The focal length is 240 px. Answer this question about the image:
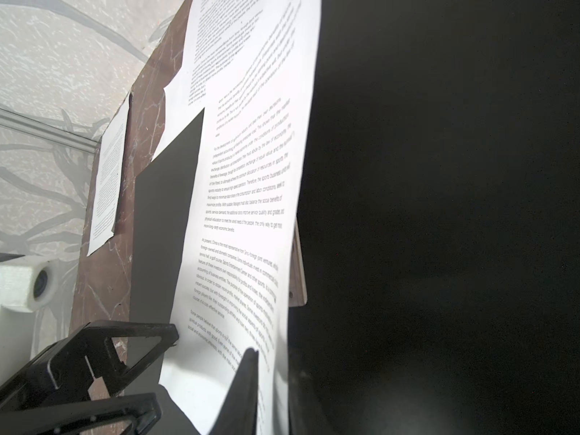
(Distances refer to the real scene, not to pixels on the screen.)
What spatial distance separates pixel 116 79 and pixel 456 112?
26.29 inches

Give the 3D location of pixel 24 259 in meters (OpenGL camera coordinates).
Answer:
(-0.177, -0.026, -0.147)

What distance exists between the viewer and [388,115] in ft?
0.449

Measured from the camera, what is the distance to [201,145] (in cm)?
25.7

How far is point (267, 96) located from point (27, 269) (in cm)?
18.0

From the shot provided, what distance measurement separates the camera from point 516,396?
9.2cm

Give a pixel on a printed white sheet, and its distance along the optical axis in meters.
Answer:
(249, 189), 0.150 meters

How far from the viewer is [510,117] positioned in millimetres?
106

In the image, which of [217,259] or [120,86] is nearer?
[217,259]

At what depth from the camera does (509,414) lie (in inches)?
3.64

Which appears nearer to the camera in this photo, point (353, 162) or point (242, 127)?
point (353, 162)

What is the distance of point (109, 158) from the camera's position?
0.525 meters

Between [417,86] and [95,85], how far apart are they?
0.690m

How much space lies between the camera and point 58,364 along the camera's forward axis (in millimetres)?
160

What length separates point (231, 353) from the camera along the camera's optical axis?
0.533 ft

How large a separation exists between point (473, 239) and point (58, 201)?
89.3cm

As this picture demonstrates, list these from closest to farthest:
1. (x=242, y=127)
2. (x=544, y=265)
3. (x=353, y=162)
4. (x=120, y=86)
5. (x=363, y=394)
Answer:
(x=544, y=265), (x=363, y=394), (x=353, y=162), (x=242, y=127), (x=120, y=86)

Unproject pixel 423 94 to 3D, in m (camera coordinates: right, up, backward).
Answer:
(0.065, 0.057, -0.128)
